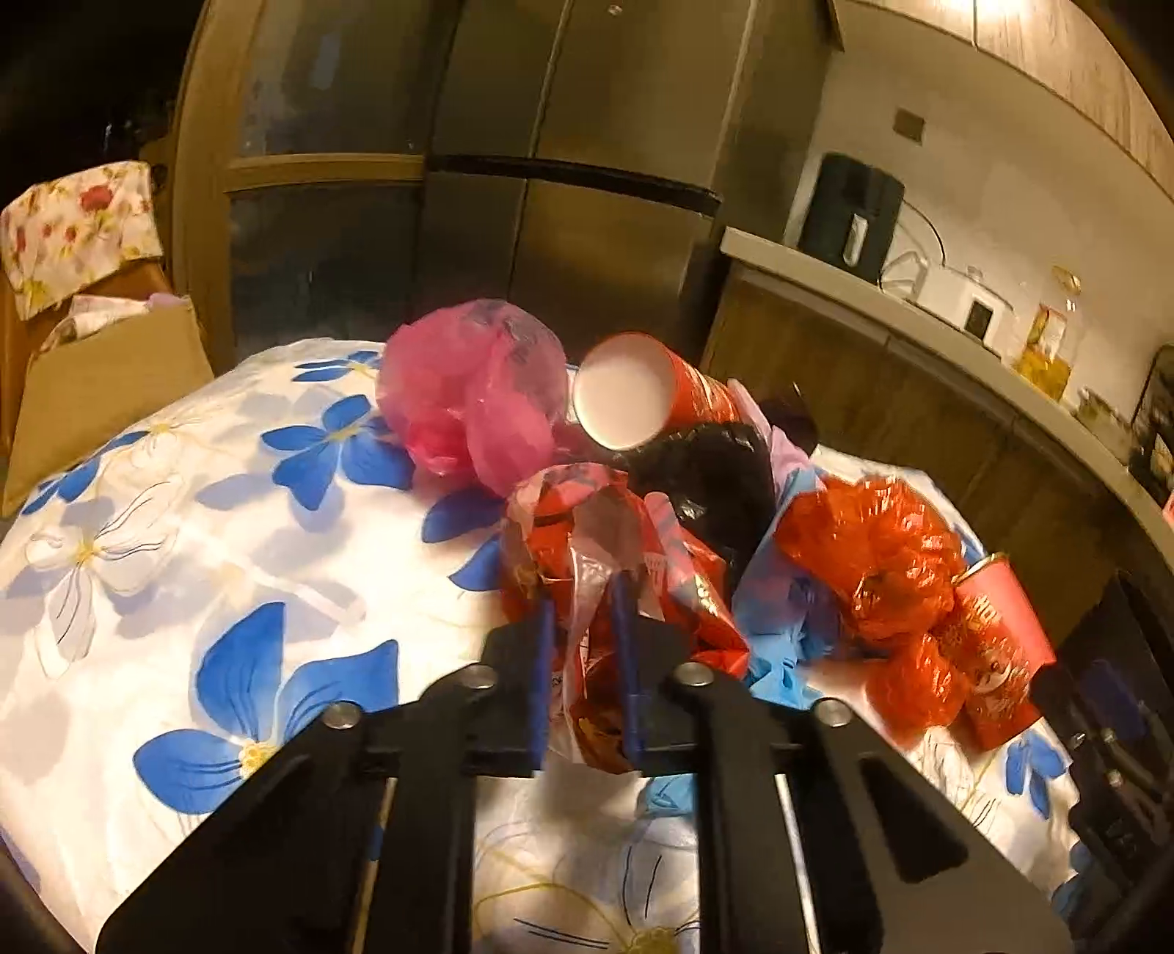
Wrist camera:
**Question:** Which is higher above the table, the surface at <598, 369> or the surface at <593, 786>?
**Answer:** The surface at <598, 369>.

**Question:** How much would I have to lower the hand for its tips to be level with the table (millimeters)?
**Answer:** 37 mm.

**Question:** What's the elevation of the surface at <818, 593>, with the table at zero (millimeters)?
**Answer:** 42 mm.

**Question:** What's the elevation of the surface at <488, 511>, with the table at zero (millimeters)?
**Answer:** 0 mm.

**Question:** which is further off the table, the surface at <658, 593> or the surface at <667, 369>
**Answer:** The surface at <667, 369>.

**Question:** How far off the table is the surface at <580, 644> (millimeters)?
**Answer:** 45 mm.

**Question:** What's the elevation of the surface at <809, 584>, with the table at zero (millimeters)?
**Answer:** 44 mm.

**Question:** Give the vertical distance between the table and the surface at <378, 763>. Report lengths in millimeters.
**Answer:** 55 mm.

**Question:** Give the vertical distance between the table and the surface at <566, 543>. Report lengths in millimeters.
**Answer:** 56 mm.

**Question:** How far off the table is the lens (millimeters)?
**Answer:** 135 mm.

